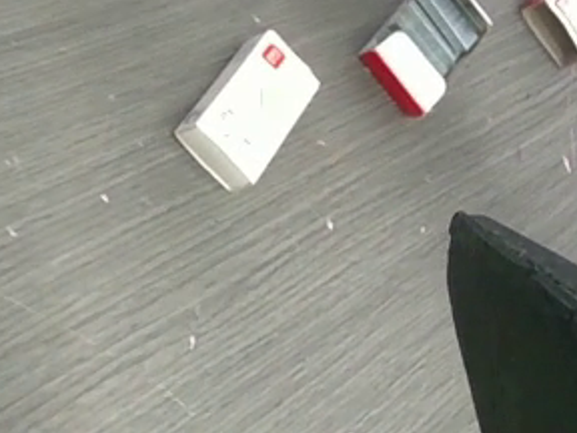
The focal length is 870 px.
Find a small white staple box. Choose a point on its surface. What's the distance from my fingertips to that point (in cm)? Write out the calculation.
Where the fingertips would meet: pixel (197, 230), depth ≈ 14.9 cm
Small white staple box: pixel (233, 131), depth ≈ 30.6 cm
Forward = object depth - fingertip depth = 30.6 - 14.9 = 15.7 cm
Right of the fingertips ≈ 1.0 cm
Down from the fingertips ≈ -1.6 cm
Distance = sqrt(forward^2 + right^2 + down^2) = sqrt(15.7^2 + 1.0^2 + (-1.6)^2) = 15.8 cm
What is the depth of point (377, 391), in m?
0.325
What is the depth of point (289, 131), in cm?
34.1
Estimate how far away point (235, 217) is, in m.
0.315
